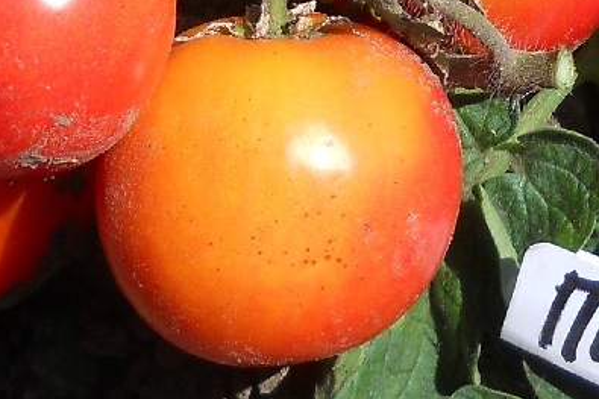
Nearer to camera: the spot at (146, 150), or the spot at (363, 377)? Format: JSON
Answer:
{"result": "spot at (146, 150)"}
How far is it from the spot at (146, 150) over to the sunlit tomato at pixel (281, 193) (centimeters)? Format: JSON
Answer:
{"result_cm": 2.3}
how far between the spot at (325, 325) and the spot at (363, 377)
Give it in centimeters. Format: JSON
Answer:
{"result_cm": 4.8}
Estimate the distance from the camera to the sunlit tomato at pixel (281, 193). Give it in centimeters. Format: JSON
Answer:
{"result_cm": 25.9}
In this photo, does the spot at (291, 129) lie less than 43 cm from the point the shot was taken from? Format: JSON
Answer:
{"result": true}
